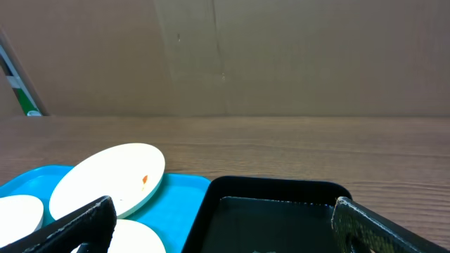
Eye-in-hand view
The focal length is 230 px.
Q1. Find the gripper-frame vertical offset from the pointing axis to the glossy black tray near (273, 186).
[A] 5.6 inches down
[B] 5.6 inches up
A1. A

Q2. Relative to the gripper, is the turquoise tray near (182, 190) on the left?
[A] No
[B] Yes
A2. B

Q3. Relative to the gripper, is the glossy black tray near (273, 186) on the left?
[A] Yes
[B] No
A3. B

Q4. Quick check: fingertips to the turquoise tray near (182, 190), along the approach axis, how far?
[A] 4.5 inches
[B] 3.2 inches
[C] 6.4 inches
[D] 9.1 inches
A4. D

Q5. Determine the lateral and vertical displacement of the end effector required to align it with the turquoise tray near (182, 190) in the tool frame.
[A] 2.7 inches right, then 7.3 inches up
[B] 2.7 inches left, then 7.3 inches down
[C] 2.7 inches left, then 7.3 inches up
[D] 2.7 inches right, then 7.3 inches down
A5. B

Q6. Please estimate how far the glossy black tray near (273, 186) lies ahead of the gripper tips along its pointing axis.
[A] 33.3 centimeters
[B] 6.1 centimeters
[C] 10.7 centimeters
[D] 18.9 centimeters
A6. D

